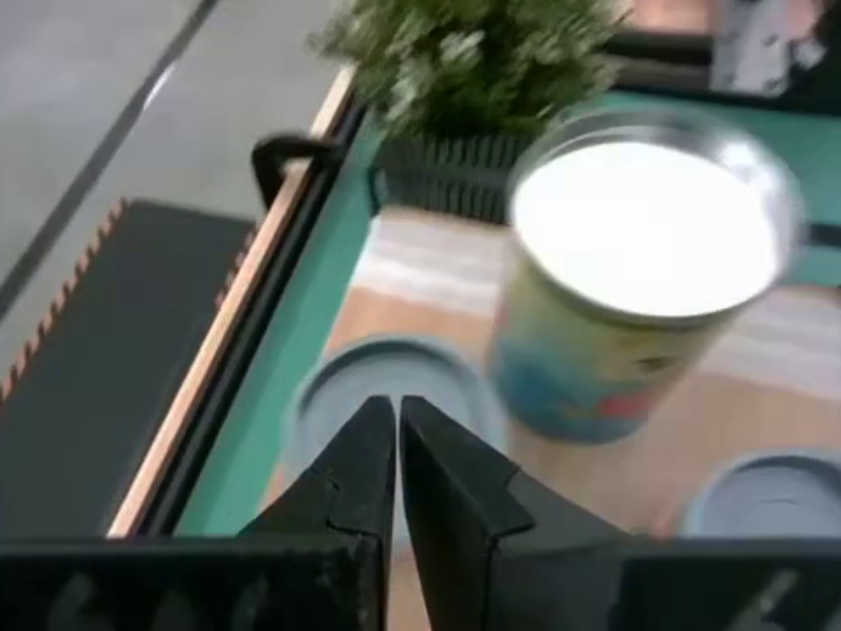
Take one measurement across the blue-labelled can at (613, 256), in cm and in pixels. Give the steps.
Physical size ≈ 6.7 cm
Endpoints: (517, 164), (706, 344)
Size in the image = √((706 − 517)² + (344 − 164)²) = 261 px
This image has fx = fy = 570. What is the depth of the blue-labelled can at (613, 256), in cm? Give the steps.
Depth = focal length × physical size / size in the image = 570 × 6.7 / 261 = 14.6 cm
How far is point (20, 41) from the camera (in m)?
2.05
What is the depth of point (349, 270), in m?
0.43
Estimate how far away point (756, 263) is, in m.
0.13
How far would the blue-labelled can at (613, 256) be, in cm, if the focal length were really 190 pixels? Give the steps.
Depth = focal length × physical size / size in the image = 190 × 6.7 / 261 = 4.9 cm
